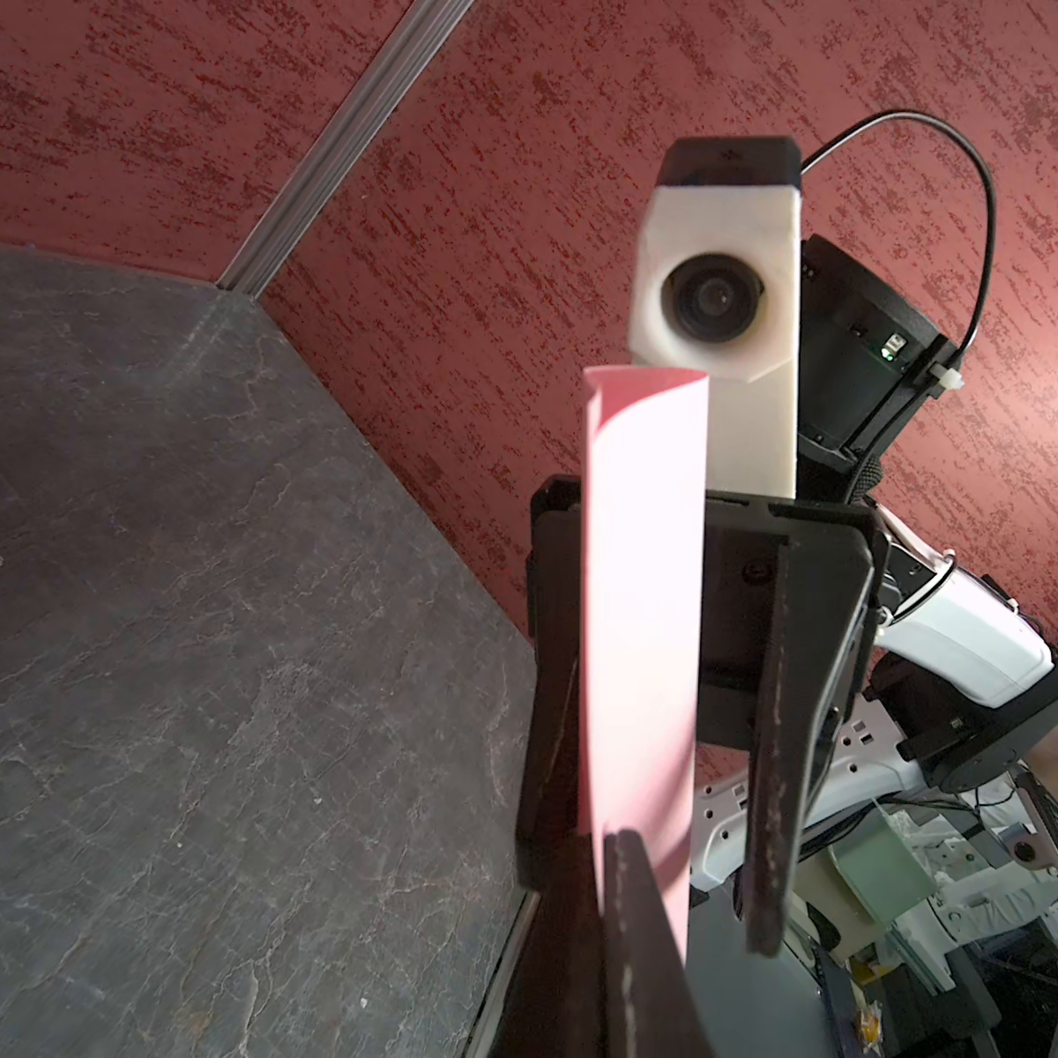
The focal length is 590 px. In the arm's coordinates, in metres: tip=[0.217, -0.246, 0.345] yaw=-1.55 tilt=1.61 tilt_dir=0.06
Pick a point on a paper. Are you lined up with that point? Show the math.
Paper: pixel (641, 585)
Going straight down, the gripper lands at: (602, 859)
Offset right in the image ≈ -0.028 m (measured in the arm's xy plane; from this camera angle, the point appears right of the landing spot)
Offset up in the image ≈ 0.006 m
Image right, in the arm's axes = (cos(yaw), sin(yaw)) = (cos(-1.55), sin(-1.55)) = (0.021, -1.000)
Image up, in the arm's axes = (-sin(yaw), cos(yaw)) = (1.000, 0.021)
Move = offset right * image right + offset up * image up = -0.028 * (0.021, -1.000) + 0.006 * (1.000, 0.021) = (0.005, 0.028) m
Target = tip + move = (0.217, -0.246) + (0.005, 0.028) = (0.222, -0.218) m
Distance to move = sqrt(0.005^2 + 0.028^2) = 0.028 m
Lined up (within 0.02 m)? 0.028 >= 0.02, so no
